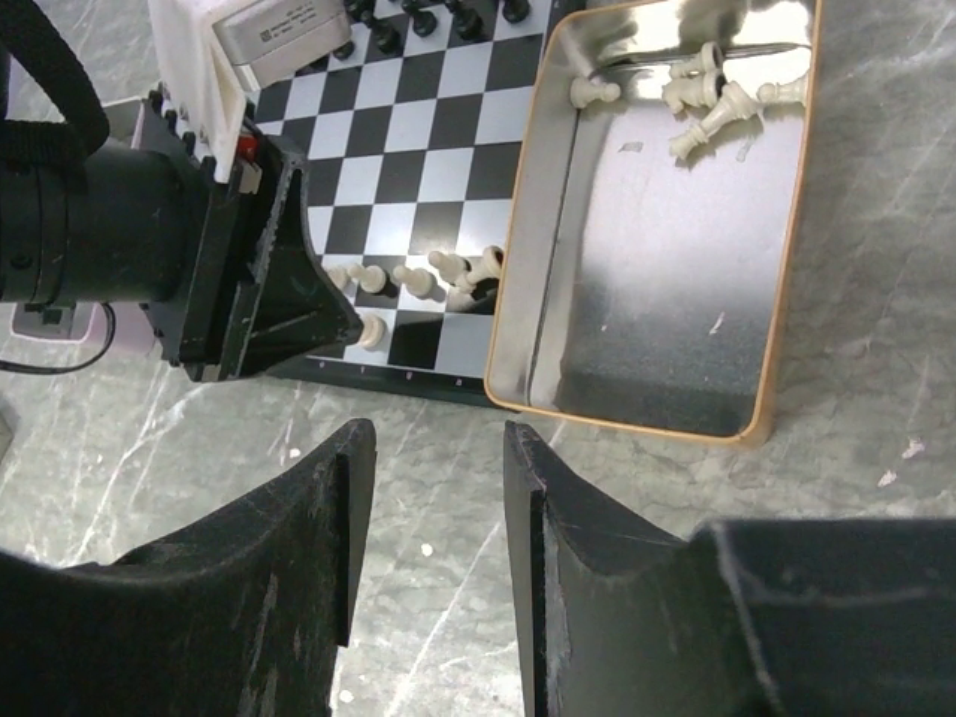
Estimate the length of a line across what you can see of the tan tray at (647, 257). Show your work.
True size ~ 12.5 cm
Opposite edges: (516, 189), (793, 224)
Size in the image = sqrt((793 - 516)**2 + (224 - 189)**2) = 279 px
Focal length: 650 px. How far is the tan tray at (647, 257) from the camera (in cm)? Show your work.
Depth = focal length * true size / size in the image = 650 * 12.5 / 279 = 29.1 cm
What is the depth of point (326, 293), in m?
0.29
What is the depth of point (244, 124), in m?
0.23
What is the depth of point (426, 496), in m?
0.35
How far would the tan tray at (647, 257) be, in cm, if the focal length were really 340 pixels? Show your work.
Depth = focal length * true size / size in the image = 340 * 12.5 / 279 = 15.2 cm
